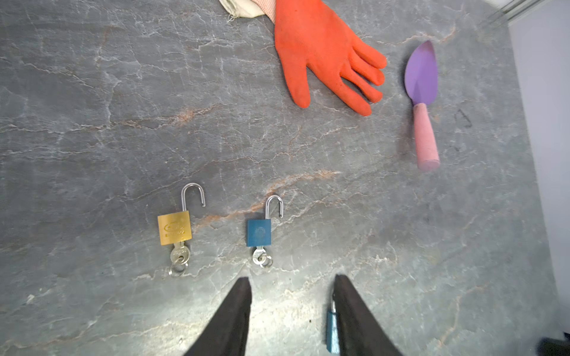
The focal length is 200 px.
Holding the brass padlock at pixel <175, 229> in place, does the gripper have to shift left to align with it horizontally? Write 1 for yes and 0 for no. Answer: 1
Will the fingertips go beyond the orange glove if the gripper is pushed forward 12 in? Write 1 for yes and 0 for no. Answer: 1
To land on the orange glove, should the small blue padlock at pixel <258, 226> move up or down on screen? Answer: Up.
In comparison with the pink handle, is the small blue padlock at pixel <258, 226> positioned left or right in the photo? Answer: Left.
Horizontal direction for moving the orange glove to the brass padlock at pixel <175, 229>? (left/right) Answer: Left.
Is the brass padlock at pixel <175, 229> a place that the pink handle reaches by moving closer to the camera or farther from the camera? Answer: Closer.
If the orange glove were slid to the brass padlock at pixel <175, 229>, which way would it move in the image, down or up? Answer: Down.
